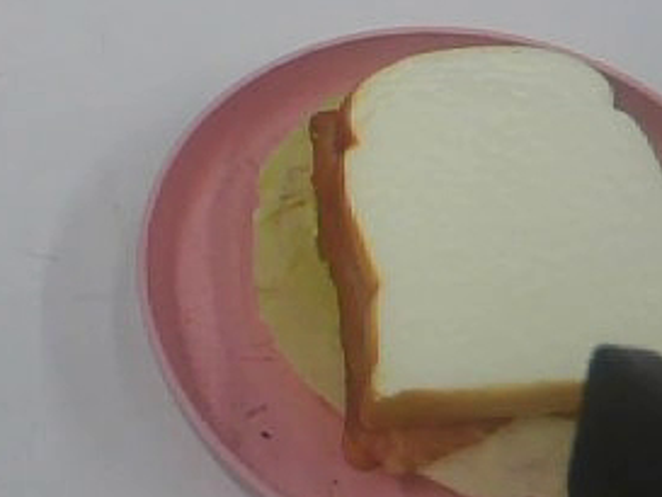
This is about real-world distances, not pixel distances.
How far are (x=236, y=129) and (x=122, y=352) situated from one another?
9.3 cm

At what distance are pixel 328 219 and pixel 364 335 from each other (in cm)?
5.0

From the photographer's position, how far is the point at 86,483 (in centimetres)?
37.8

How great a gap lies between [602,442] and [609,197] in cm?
28.0

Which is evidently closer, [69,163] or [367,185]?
[367,185]

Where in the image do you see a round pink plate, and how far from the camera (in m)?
(226, 318), 0.408 m

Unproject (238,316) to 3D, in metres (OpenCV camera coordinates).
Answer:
(-0.031, 0.023, 0.409)

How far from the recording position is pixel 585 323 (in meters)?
0.362

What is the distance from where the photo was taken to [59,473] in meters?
0.380

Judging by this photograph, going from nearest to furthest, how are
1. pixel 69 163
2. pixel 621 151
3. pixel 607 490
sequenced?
1. pixel 607 490
2. pixel 621 151
3. pixel 69 163

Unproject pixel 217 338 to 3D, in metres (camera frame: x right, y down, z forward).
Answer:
(-0.038, 0.030, 0.403)

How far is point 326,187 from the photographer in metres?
0.398

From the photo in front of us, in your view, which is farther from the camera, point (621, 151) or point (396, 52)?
point (396, 52)

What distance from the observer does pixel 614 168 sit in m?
0.398

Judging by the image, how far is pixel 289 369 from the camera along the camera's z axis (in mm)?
400

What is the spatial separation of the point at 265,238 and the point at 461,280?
79 millimetres

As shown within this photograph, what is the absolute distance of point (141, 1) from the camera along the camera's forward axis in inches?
20.02

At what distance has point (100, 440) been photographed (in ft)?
1.271
